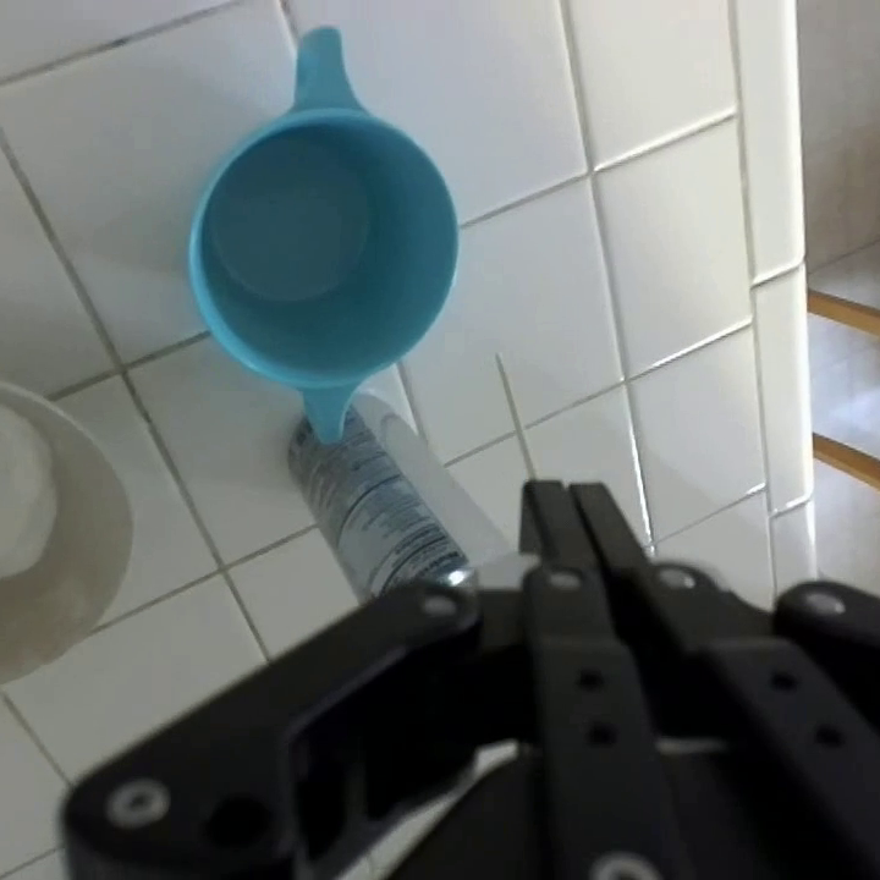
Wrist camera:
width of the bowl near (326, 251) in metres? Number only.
0.102
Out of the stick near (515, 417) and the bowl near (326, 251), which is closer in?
bowl
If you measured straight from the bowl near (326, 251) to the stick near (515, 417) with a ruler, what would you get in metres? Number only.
0.131
